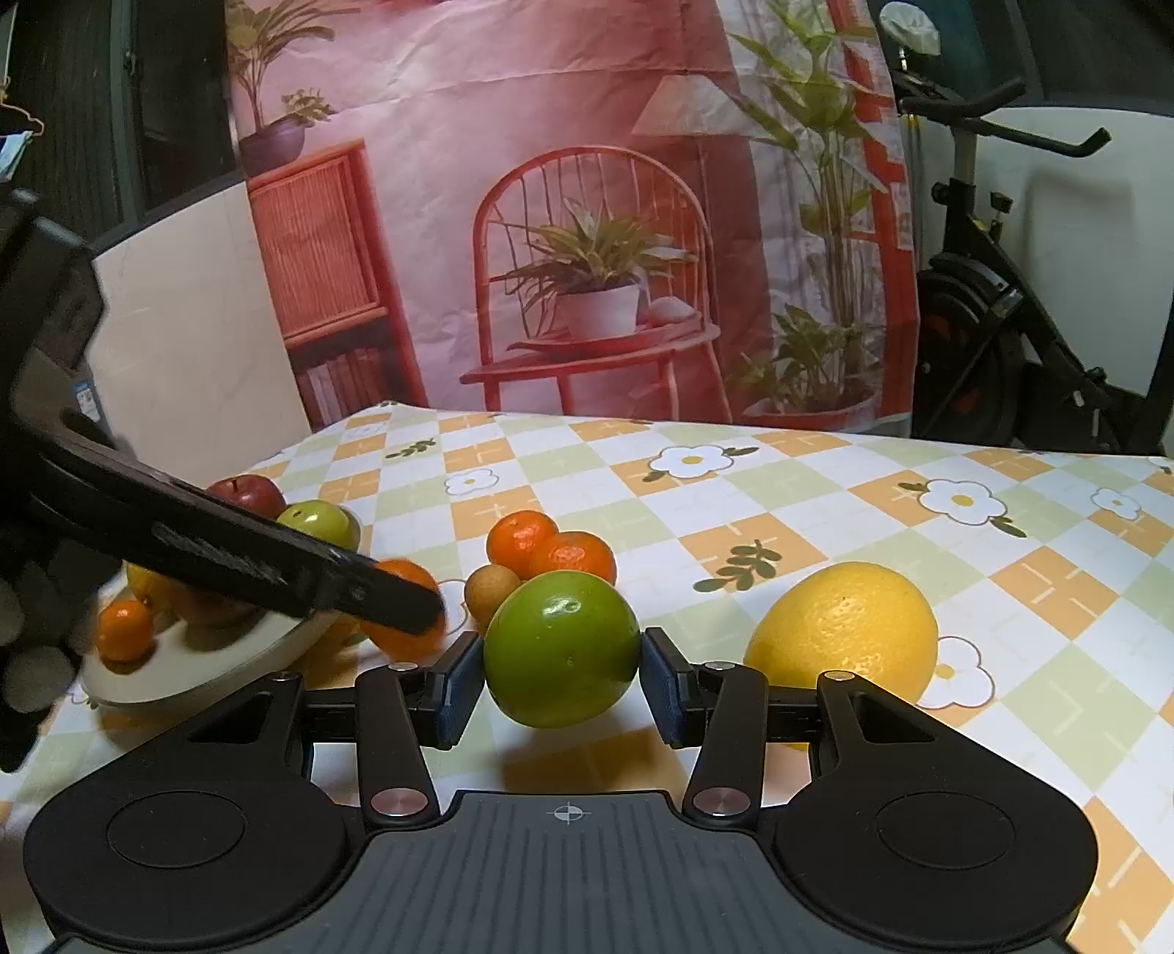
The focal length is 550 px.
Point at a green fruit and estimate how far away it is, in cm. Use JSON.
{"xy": [564, 637], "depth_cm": 12.8}
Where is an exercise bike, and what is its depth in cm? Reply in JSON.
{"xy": [976, 392], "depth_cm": 92.6}
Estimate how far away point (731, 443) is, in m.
0.376
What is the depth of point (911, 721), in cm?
6.8
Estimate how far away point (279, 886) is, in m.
0.039
